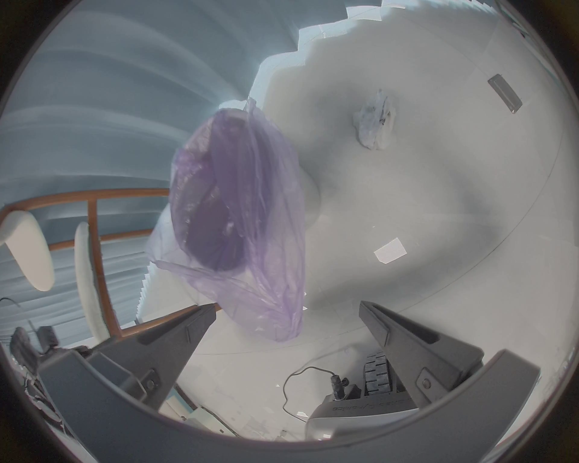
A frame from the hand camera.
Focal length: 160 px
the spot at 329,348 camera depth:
38.9cm
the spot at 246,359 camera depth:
56.6cm
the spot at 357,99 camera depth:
28.9cm
